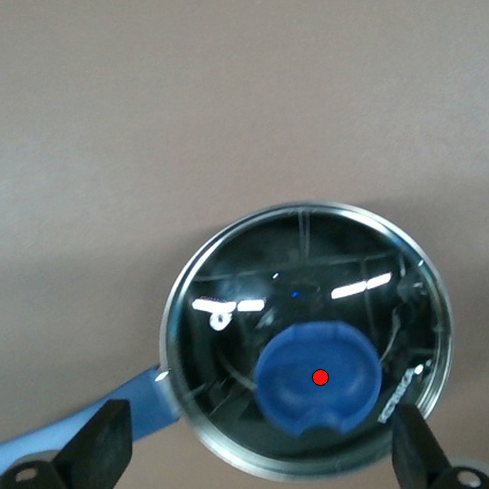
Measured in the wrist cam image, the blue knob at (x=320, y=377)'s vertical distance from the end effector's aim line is 0.2 centimeters up.
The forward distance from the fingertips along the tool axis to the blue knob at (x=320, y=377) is 5.0 centimeters.
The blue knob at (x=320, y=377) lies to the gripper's right.
